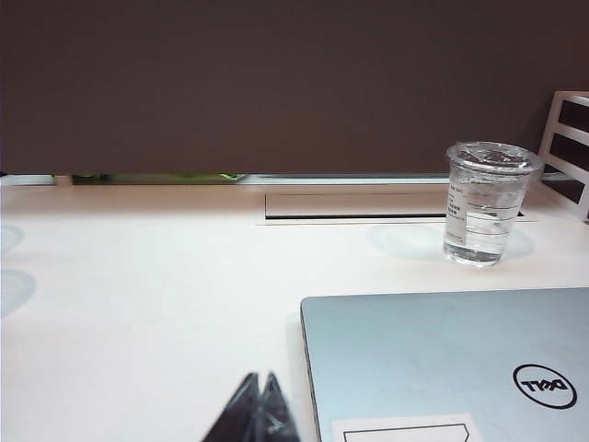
Question: If this photo were flipped horizontally, which side would the cup be on, right or left?
Answer: left

Question: If this photo were rotated 180 degrees, which would then sit nearer the top edge, the laptop lid or the cup?
Answer: the laptop lid

Question: For someone facing the lens head-on, which arm, right or left, would have to reach across their body to touch the cup?
Answer: right

Question: If your eyes travel down the frame, which of the cup or the laptop lid is the final one they meet?
Answer: the laptop lid

Question: Relative to the laptop lid, is the camera's pointing error a leftward one?
Answer: yes

Question: When the gripper slides sideways to push the laptop lid, which side of the gripper leads, right or left, from the camera's view?
Answer: right

